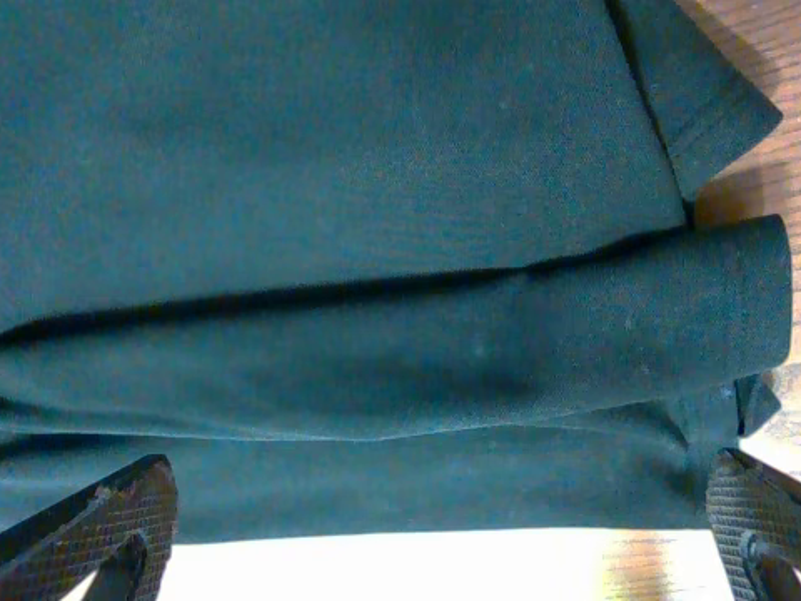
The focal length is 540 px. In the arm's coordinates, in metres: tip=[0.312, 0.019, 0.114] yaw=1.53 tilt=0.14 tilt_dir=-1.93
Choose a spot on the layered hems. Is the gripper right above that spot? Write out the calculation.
Layered hems: pixel (409, 351)
Where the gripper would land: (480, 276)
Error right in the image ≈ -0.026 m
Error up in the image ≈ -0.029 m
Image right, in the arm's axes = (cos(yaw), sin(yaw)) = (cos(1.53), sin(1.53)) = (0.041, 0.999)
Image up, in the arm's axes = (-sin(yaw), cos(yaw)) = (-0.999, 0.041)
Move = error right × image right + error up × image up = -0.026 × (0.041, 0.999) + (-0.029) × (-0.999, 0.041) = (0.028, -0.027) m
New position = tip + move = (0.312, 0.019) + (0.028, -0.027) = (0.340, -0.008) m
Length of the move = √(0.028² + (-0.027)²) = 0.039 m
Lined up (within 0.02 m)? 0.039 ≥ 0.02, so no
